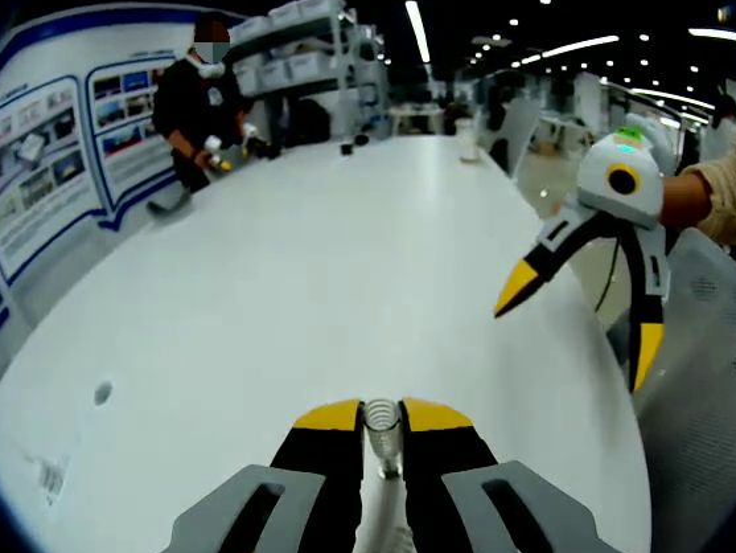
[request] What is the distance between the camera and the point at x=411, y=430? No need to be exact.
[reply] 8 centimetres
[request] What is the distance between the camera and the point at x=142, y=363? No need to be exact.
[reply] 27 centimetres
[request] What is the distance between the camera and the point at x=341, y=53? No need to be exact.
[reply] 154 centimetres
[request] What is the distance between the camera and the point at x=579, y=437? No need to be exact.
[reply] 15 centimetres
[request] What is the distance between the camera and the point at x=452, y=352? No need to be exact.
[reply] 26 centimetres
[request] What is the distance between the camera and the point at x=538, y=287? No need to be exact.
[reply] 19 centimetres
